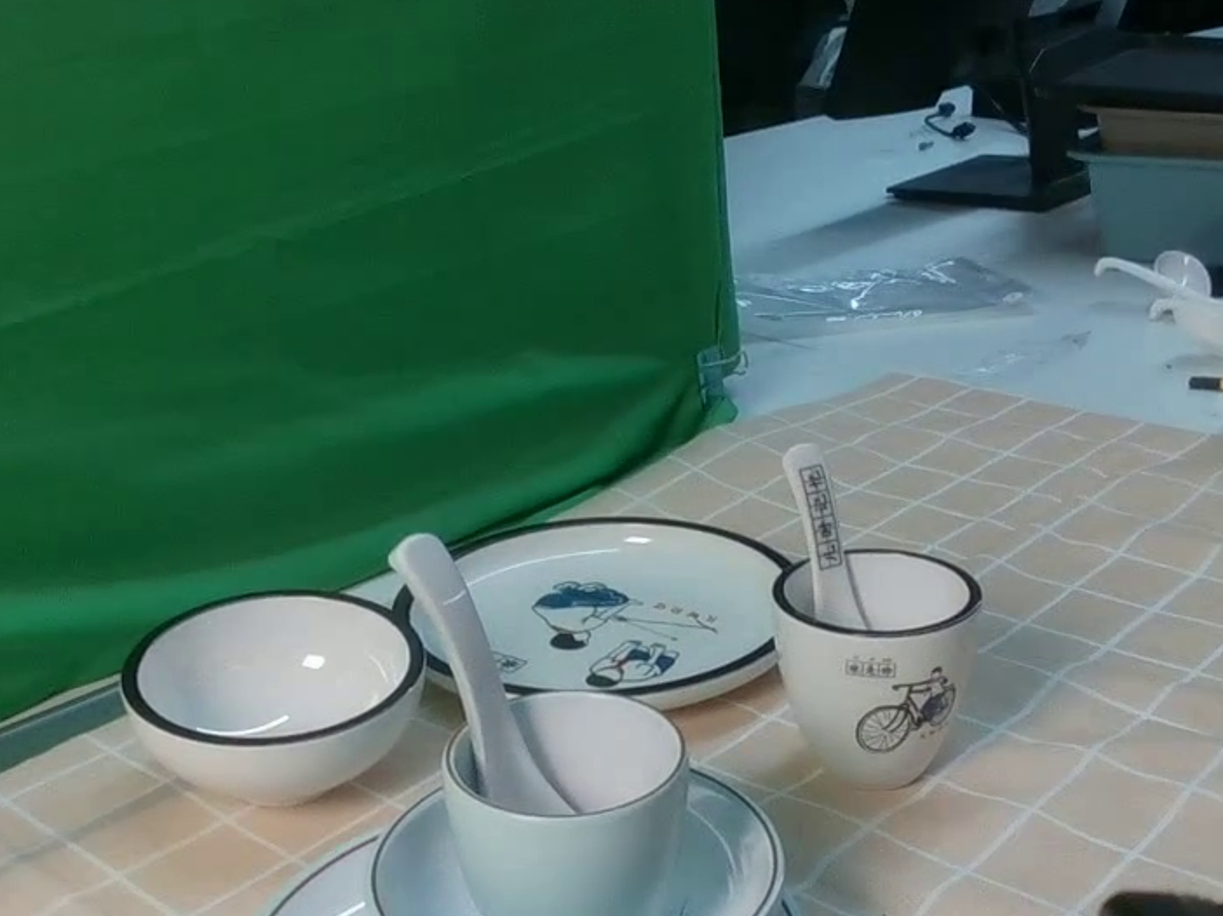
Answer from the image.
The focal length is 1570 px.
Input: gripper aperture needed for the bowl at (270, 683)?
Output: around 10.8 cm
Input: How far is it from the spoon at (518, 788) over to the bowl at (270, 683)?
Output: around 18.9 cm
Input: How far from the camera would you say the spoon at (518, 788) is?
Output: around 48.0 cm
